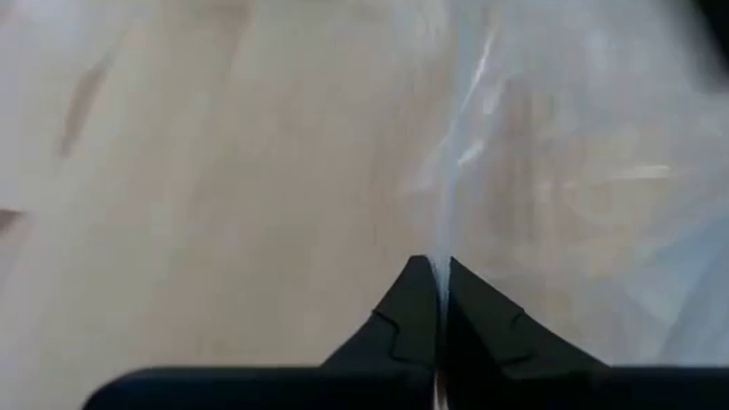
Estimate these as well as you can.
distance from camera to the spot at pixel x=676, y=72? roughly 8.2in
Tell me how much more distant the spot at pixel x=377, y=26 is than the spot at pixel x=132, y=253. roughly 2.1in
The spot at pixel x=132, y=253 and the spot at pixel x=676, y=72: distance? roughly 9.8in
what depth is the spot at pixel x=627, y=142 at roughly 7.4in
